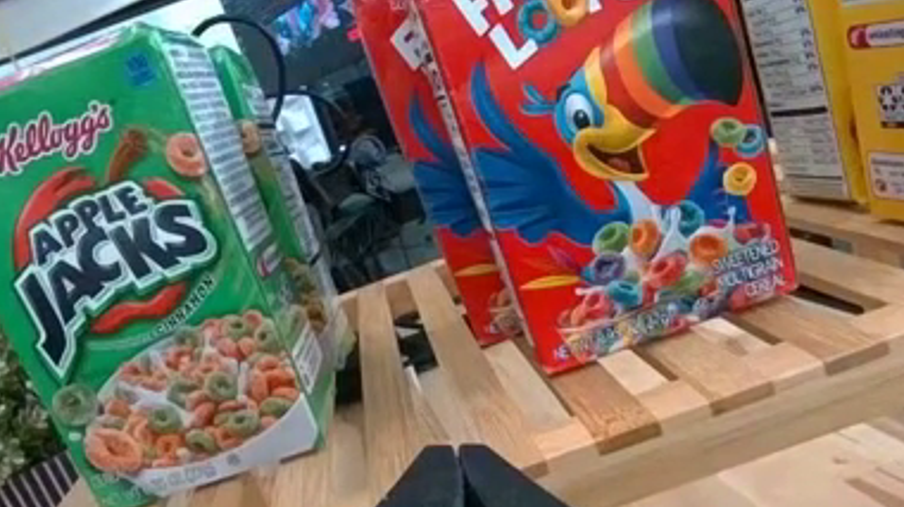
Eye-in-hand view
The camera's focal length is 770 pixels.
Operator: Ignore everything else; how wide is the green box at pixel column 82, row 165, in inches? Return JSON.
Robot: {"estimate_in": 3.1}
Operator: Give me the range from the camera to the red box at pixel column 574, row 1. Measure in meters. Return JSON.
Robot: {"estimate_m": 0.190}
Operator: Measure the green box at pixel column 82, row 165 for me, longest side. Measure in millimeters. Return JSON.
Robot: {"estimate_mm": 121}
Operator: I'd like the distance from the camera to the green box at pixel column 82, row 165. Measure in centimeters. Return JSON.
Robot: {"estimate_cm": 20.1}
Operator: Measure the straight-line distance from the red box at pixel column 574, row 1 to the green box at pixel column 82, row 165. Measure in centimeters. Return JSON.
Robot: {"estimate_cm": 13.3}
